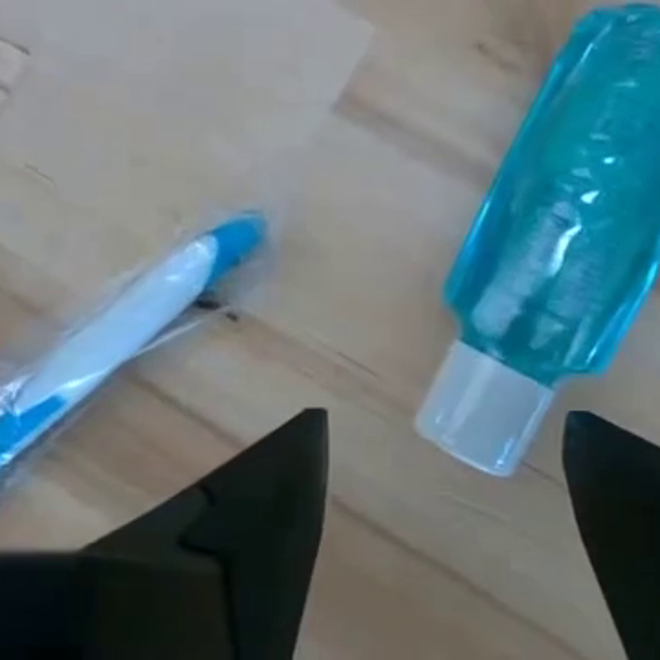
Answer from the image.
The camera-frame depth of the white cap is 11.3 cm.
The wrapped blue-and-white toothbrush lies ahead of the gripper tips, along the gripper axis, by 2.7 cm.
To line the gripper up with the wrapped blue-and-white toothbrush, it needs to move 8.1 cm left.
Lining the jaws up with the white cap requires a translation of 0.8 cm right and 0.3 cm up.
